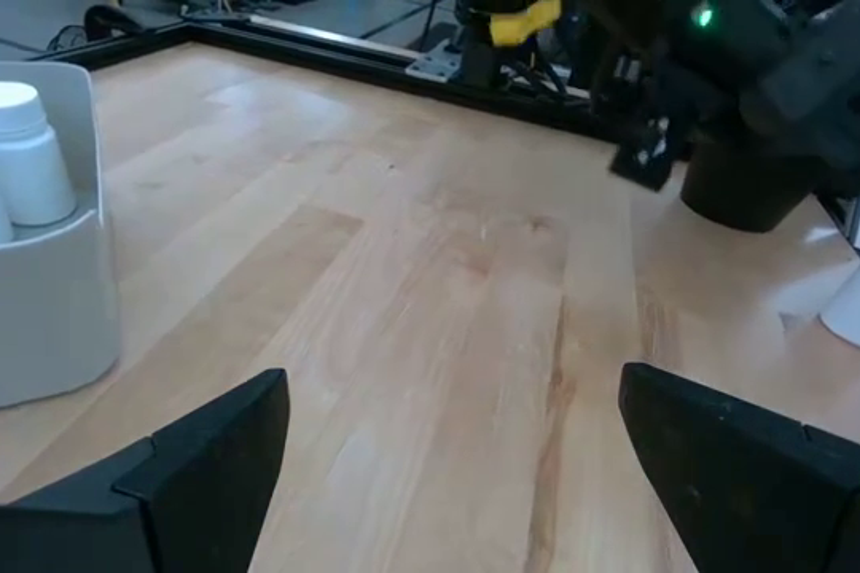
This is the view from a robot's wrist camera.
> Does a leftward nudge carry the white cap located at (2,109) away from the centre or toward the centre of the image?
Away from the centre.
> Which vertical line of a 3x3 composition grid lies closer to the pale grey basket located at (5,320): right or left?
Left.
